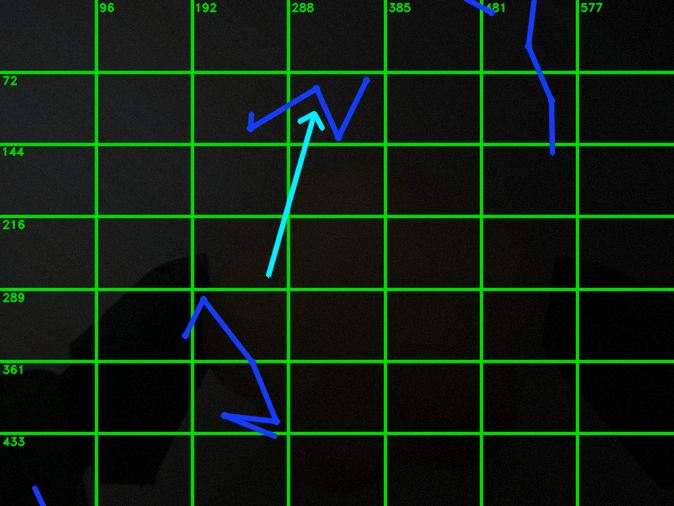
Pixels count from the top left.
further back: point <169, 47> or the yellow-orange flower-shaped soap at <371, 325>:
point <169, 47>
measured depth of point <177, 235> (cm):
12
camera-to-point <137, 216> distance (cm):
12
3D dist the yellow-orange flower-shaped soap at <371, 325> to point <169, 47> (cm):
8
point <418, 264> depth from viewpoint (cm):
7
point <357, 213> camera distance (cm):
7
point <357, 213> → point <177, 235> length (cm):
6
